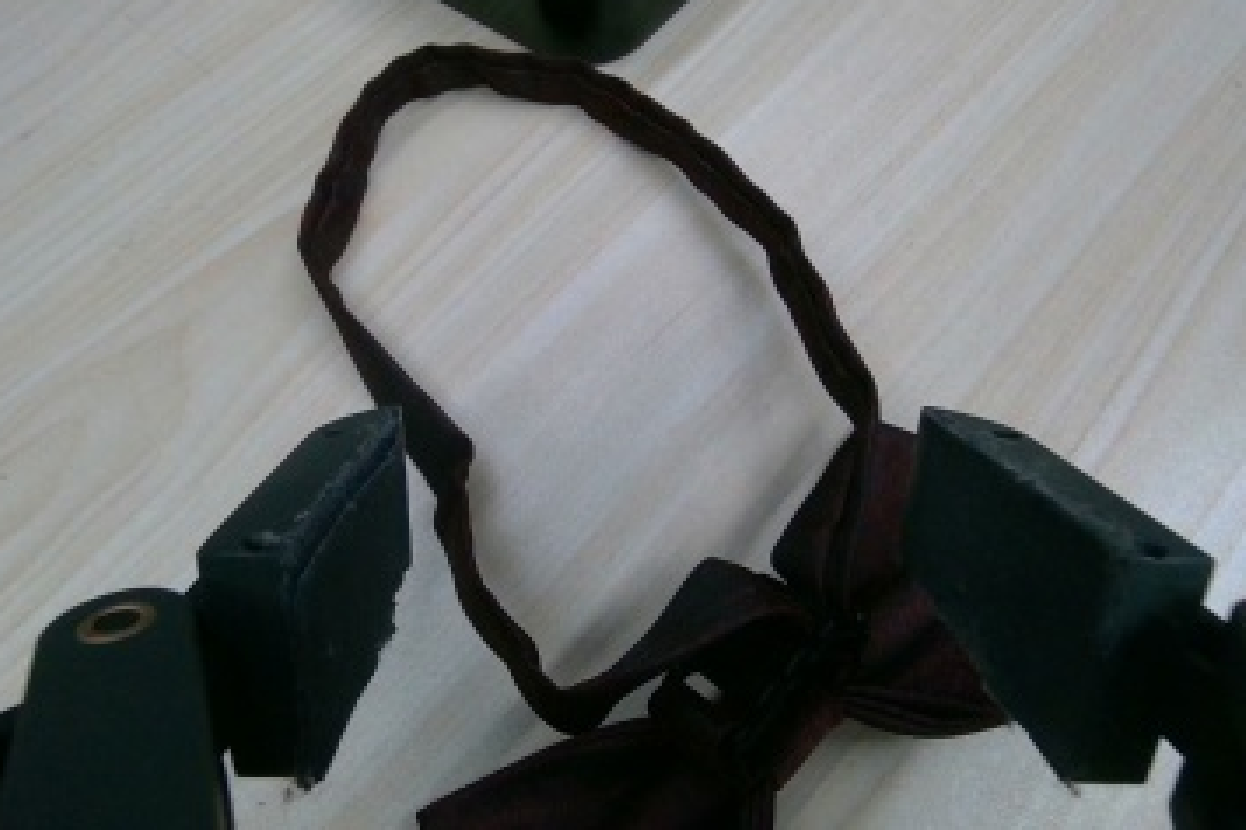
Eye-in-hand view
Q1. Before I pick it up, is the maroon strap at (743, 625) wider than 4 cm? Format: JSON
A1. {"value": true}

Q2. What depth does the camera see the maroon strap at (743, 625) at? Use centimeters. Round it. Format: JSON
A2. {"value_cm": 11}

